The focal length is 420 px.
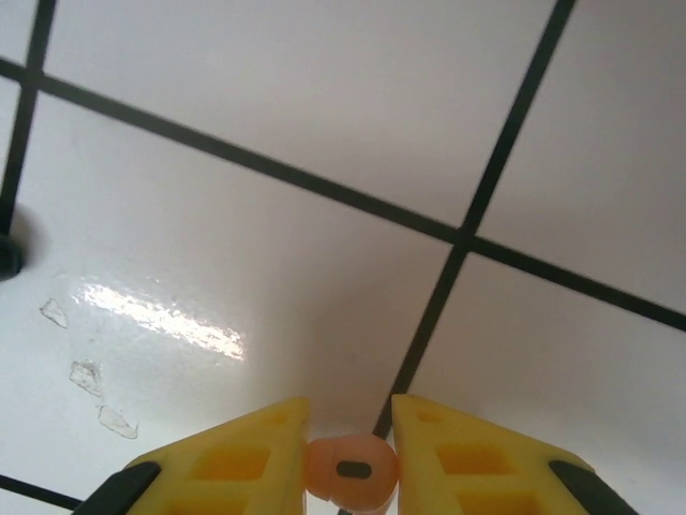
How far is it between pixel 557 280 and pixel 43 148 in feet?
0.390

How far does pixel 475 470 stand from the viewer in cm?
7.2

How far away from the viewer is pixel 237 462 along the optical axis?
72mm

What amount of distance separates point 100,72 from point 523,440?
109 millimetres

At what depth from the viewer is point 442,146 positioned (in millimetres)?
91

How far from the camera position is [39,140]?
92 mm

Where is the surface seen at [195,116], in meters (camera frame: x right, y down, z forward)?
(-0.032, -0.031, 0.090)

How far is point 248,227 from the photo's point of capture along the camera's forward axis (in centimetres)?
9.5

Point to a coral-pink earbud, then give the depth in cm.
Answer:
(351, 468), 8.8 cm

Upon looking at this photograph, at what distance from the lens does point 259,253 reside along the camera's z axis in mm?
96

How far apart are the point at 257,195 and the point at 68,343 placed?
0.059m

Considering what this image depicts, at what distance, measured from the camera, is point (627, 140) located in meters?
0.090

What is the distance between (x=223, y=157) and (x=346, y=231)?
3.1cm

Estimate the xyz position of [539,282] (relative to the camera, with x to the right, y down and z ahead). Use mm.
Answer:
(45, 5, 96)

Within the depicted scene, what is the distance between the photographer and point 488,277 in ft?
0.316
